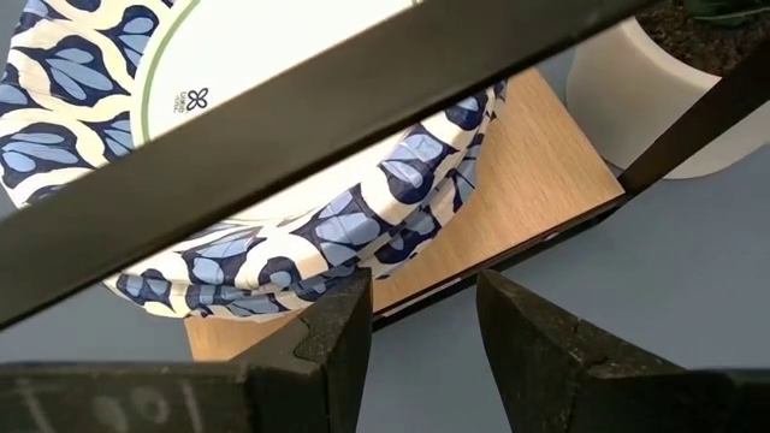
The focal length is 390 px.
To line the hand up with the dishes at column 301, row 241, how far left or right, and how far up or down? left: 35 mm, up: 12 mm
